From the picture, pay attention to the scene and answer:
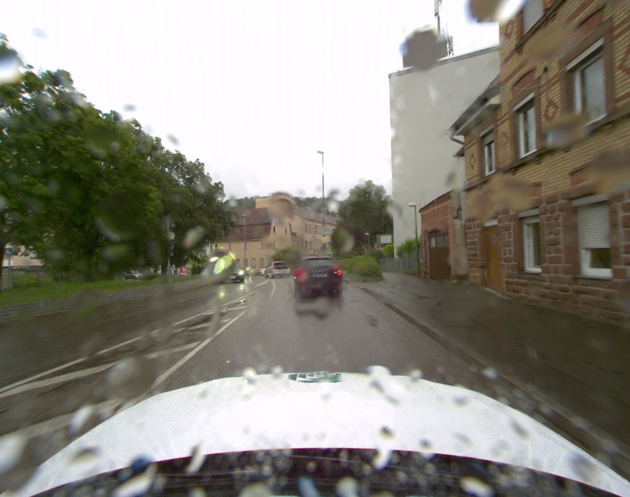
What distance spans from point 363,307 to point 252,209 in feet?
185

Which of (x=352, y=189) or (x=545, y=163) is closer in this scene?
(x=545, y=163)

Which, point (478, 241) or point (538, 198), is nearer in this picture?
point (538, 198)

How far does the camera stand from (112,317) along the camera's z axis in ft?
27.4

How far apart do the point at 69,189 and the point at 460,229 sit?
15.1 metres

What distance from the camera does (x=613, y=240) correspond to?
5940 mm

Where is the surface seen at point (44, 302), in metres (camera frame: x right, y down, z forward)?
(-7.54, 1.49, 9.02)

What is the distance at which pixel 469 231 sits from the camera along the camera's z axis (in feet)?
38.5

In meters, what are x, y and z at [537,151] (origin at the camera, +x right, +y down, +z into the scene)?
(5.24, -2.25, 7.85)

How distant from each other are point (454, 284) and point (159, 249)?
17.5m

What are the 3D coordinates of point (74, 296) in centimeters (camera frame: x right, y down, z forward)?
(-754, 150, 1018)

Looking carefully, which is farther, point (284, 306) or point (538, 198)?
point (284, 306)

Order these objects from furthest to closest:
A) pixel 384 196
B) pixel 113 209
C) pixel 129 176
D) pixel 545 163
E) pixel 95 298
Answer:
1. pixel 384 196
2. pixel 129 176
3. pixel 113 209
4. pixel 95 298
5. pixel 545 163

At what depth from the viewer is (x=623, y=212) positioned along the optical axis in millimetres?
5726

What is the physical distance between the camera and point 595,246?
21.5 ft

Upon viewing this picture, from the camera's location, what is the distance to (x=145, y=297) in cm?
1299

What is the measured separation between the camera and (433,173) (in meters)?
27.9

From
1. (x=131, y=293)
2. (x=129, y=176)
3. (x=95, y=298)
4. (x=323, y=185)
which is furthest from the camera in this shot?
(x=323, y=185)

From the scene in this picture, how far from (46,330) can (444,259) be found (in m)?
13.8

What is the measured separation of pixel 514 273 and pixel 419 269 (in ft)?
30.9

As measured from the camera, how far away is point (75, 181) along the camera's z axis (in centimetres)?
1236

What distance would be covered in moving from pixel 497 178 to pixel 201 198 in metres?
28.6

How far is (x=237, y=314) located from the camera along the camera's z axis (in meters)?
8.30
